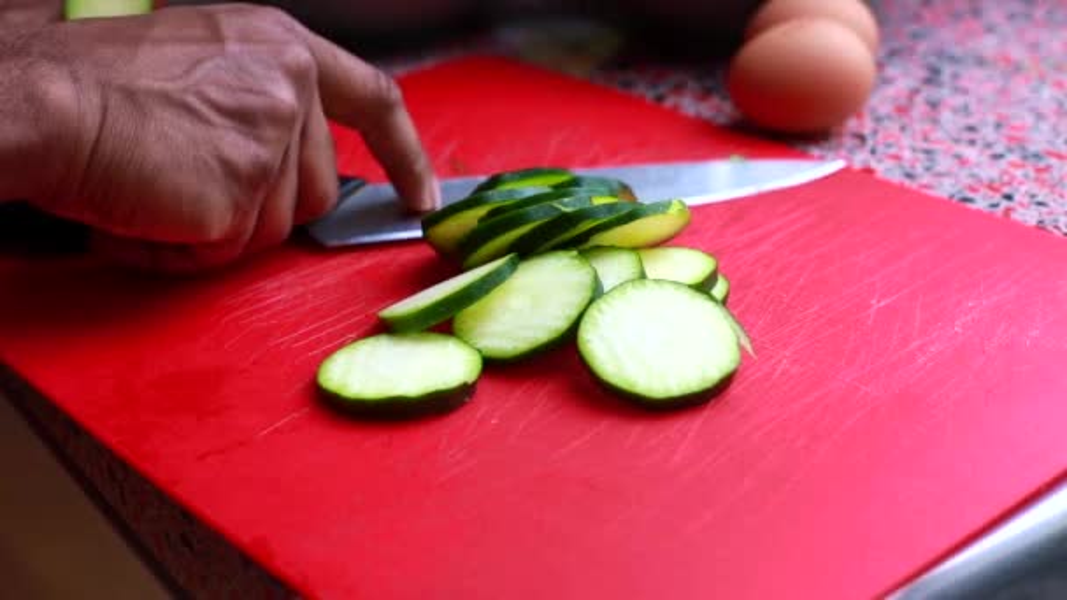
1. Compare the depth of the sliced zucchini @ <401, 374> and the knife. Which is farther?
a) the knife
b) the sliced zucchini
a
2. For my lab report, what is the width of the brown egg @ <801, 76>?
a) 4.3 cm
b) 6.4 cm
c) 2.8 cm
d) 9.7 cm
a
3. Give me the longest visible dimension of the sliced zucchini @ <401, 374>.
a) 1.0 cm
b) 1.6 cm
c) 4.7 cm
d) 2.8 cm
c
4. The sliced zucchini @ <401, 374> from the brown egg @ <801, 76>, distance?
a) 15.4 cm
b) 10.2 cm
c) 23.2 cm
c
